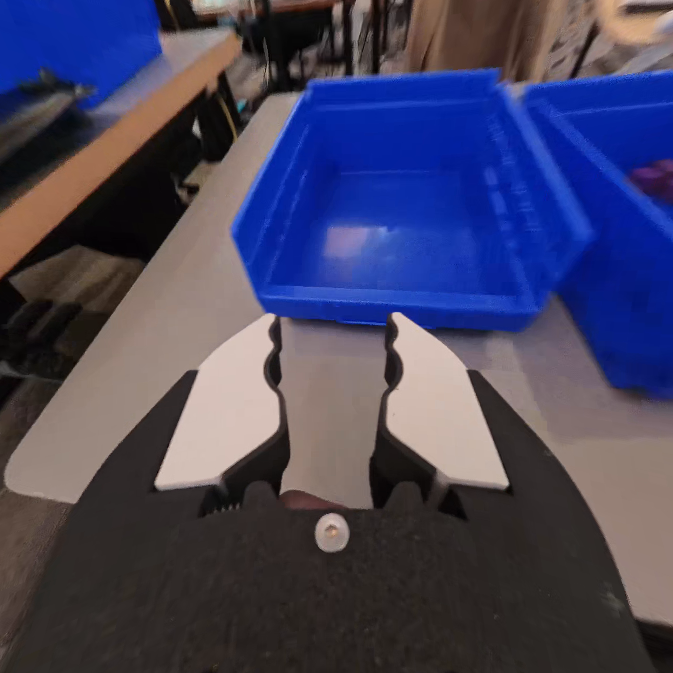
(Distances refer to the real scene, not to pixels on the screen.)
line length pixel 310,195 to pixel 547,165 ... 228 millimetres
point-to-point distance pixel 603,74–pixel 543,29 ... 1994 millimetres
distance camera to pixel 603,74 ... 2312 millimetres
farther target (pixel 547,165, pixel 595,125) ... pixel 595,125
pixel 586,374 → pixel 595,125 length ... 275 millimetres
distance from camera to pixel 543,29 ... 1146 millimetres
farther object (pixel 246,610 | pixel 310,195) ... pixel 310,195
